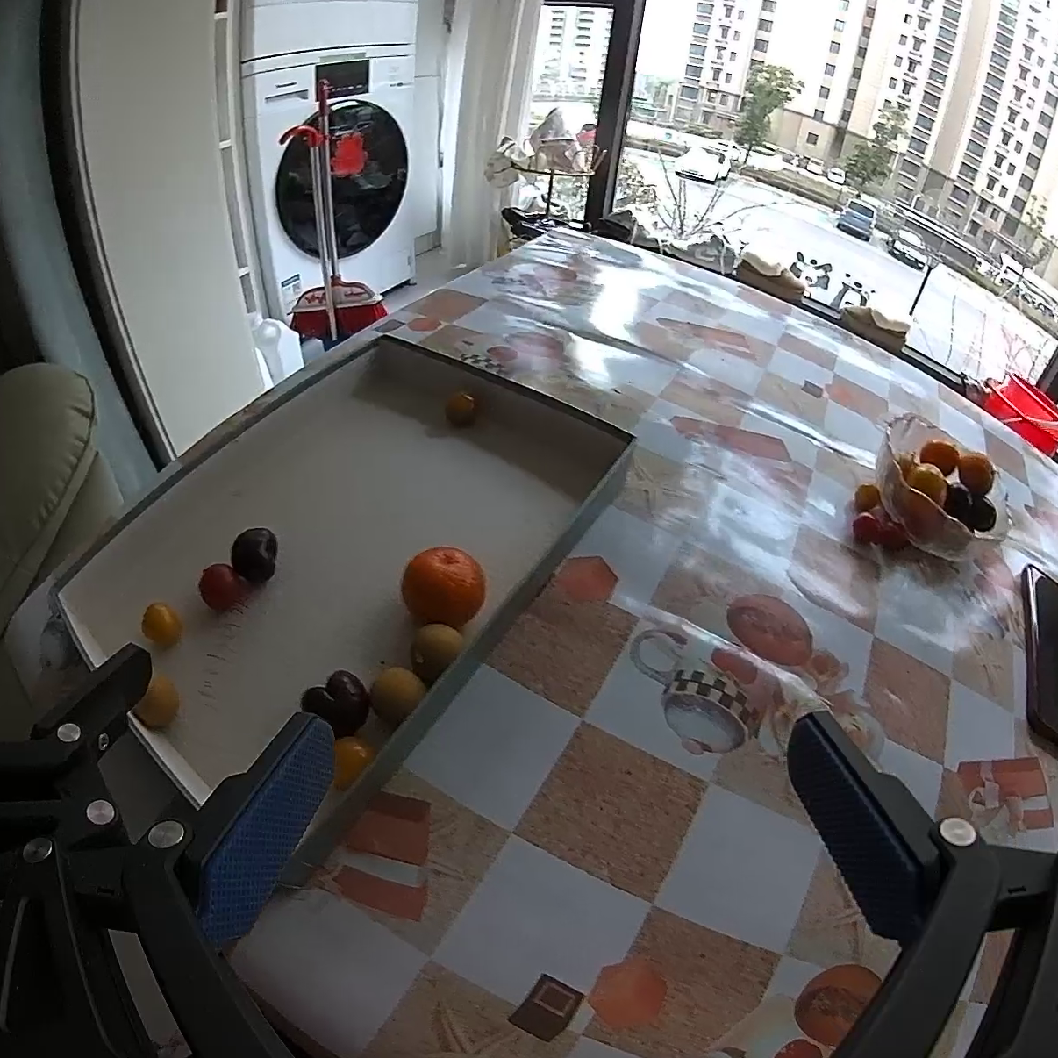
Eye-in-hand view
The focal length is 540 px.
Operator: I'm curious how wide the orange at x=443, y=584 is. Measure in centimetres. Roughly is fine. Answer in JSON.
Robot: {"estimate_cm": 4}
